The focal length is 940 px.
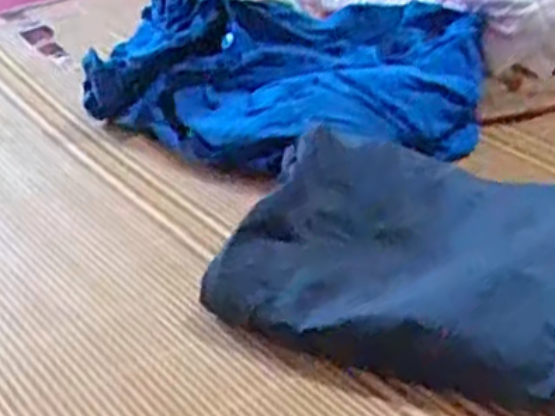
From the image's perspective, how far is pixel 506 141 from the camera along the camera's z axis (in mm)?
938

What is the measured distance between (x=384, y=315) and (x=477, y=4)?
16.89 inches

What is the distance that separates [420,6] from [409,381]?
50.6 cm

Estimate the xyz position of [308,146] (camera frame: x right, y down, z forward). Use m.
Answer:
(0.025, -0.049, 0.762)

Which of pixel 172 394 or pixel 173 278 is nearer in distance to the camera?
pixel 172 394

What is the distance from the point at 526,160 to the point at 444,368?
1.143ft

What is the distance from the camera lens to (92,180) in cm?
89.5

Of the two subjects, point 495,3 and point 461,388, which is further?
point 495,3

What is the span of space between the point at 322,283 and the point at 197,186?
0.26 meters

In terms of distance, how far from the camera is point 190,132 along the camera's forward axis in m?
0.90

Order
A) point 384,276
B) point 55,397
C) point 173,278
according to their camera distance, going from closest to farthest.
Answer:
point 55,397 < point 384,276 < point 173,278

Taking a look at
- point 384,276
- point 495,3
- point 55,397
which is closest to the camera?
point 55,397

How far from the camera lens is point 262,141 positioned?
0.86m

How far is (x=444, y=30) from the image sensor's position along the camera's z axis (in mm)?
979

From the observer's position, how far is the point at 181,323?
2.274 feet

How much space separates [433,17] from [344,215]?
14.24 inches

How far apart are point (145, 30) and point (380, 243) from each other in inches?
16.01

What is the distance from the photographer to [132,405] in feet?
2.00

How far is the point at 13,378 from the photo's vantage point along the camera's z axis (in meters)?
0.63

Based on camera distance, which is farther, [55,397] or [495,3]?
[495,3]

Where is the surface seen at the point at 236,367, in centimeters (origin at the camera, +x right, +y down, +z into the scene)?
(-2.8, 11.0, 65.1)

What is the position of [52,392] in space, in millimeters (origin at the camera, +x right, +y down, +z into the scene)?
(-148, 122, 617)

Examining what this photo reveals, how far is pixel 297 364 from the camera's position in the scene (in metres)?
0.66
